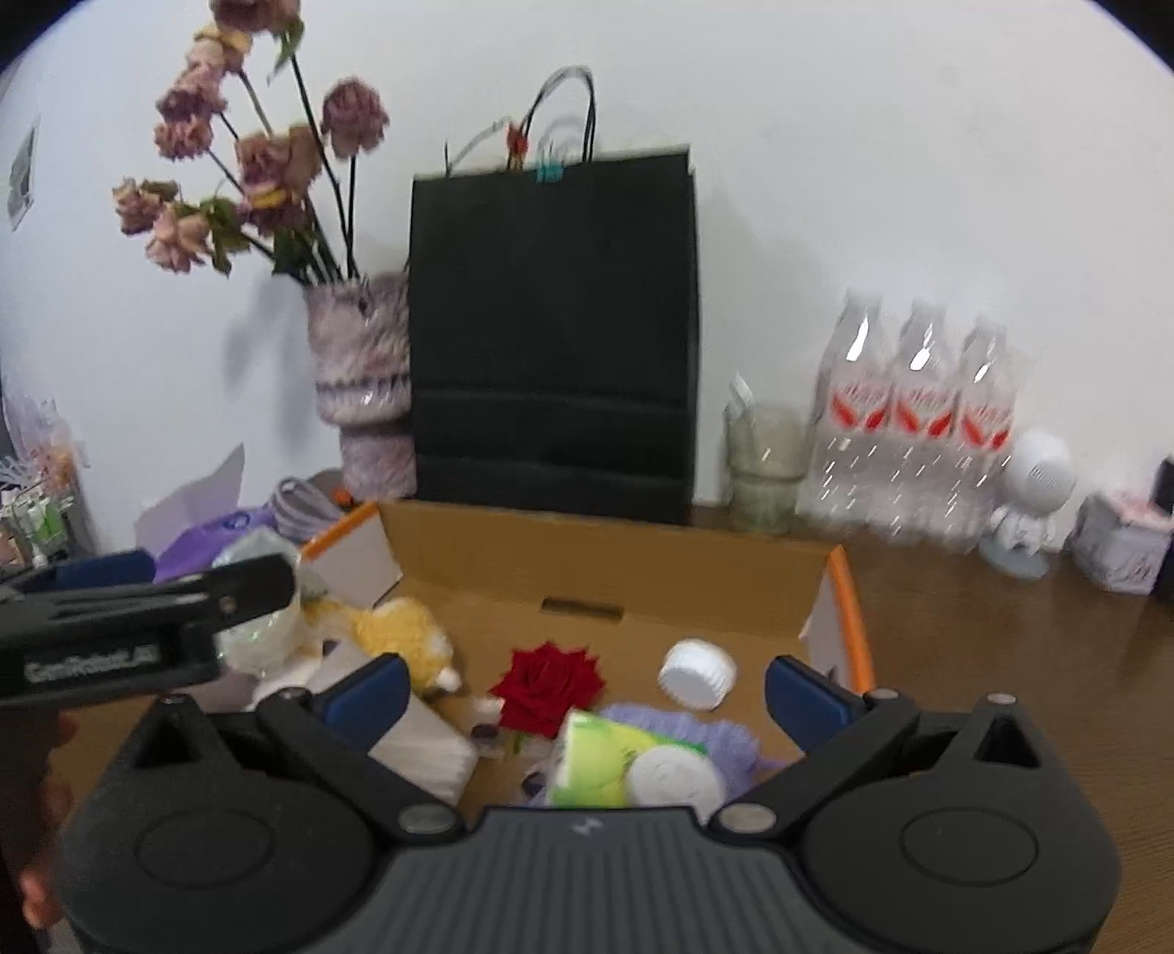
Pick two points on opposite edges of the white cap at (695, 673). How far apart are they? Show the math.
Real size ≈ 4.1 cm
Edges: (664, 658), (731, 692)
Size in the image = √((731 - 664)² + (692 - 658)²) = 75 px
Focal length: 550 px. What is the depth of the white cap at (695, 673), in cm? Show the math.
Depth = focal length × real size / size in the image = 550 × 4.1 / 75 = 30.1 cm
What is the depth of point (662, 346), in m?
0.395
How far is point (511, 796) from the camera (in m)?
0.239
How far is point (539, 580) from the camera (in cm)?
38.5
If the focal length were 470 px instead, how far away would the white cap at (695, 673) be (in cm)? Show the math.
Depth = focal length × real size / size in the image = 470 × 4.1 / 75 = 25.7 cm
